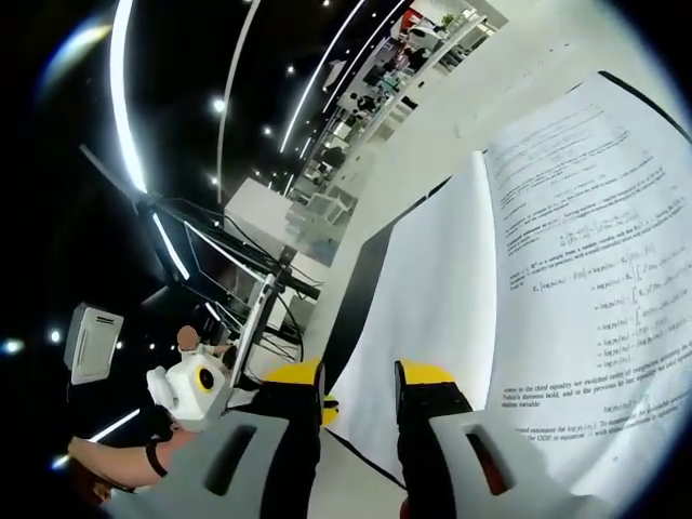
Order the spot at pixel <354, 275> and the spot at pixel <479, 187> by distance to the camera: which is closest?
spot at pixel <479, 187>

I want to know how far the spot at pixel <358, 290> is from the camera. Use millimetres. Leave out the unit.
373

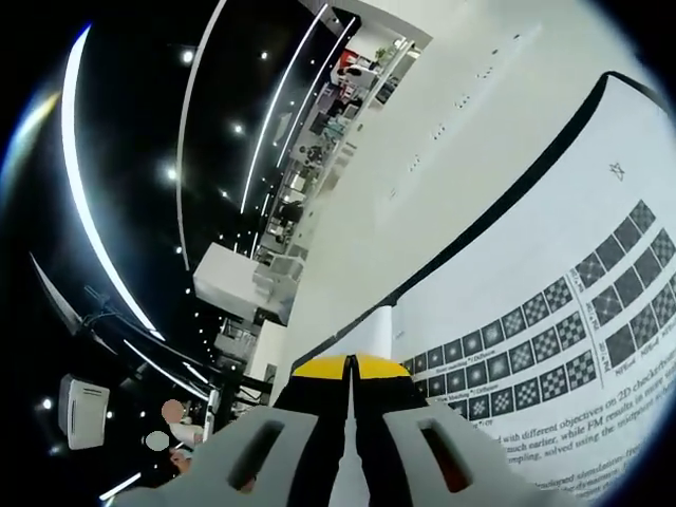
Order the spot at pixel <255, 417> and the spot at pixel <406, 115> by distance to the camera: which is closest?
spot at pixel <255, 417>

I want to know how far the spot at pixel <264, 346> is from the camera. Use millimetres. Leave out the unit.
1719

